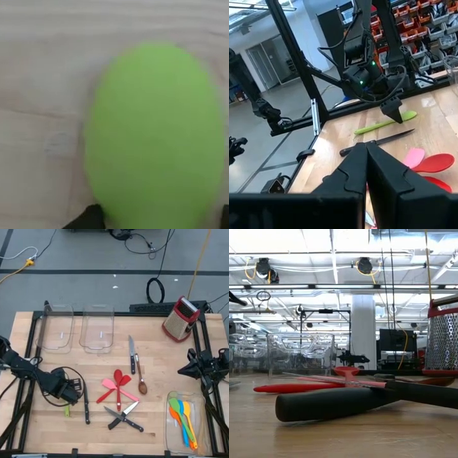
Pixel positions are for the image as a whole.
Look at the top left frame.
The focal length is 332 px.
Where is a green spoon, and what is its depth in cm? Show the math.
Position in the image: (154, 169)
Edges: (93, 192), (217, 192)
Apparent size = 217 - 93 = 124 px
True size ≈ 3.3 cm
Depth = focal length × true size / apparent size = 332 × 3.3 / 124 = 8.8 cm
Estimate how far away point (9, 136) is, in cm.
8.9
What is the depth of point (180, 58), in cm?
8.3
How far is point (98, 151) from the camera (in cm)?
8.7
